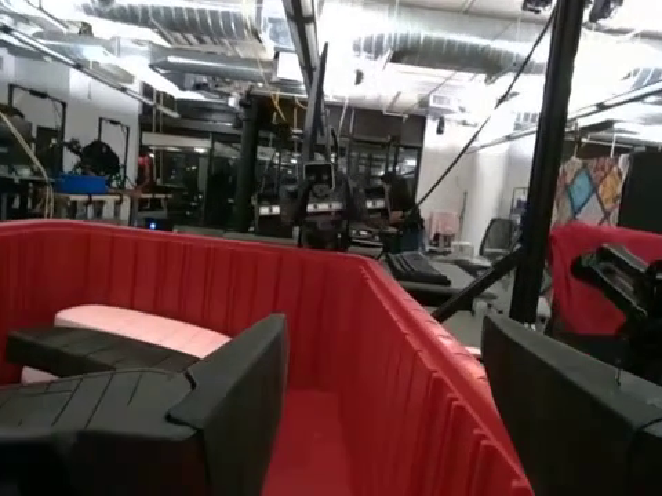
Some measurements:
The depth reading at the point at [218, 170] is 6.30 meters.
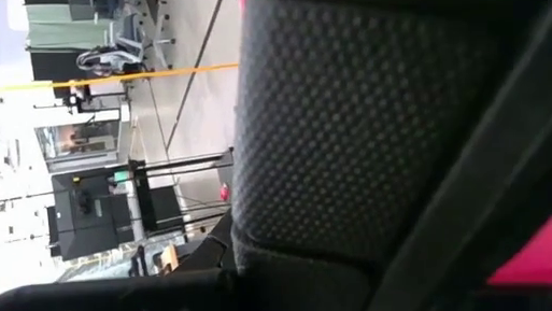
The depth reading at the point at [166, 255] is 2.51 meters.
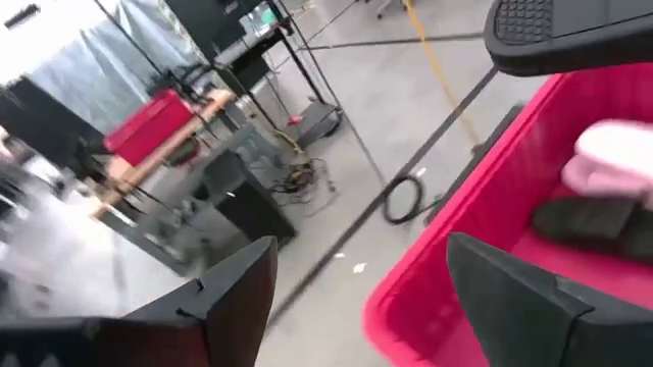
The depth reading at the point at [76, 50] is 3.15 meters.
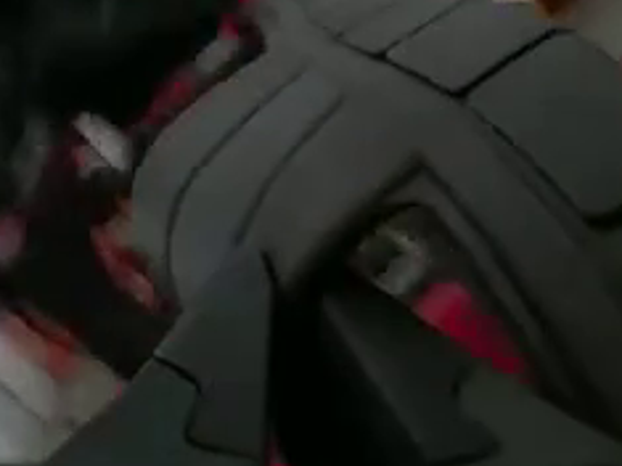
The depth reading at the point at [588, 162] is 0.10 meters.
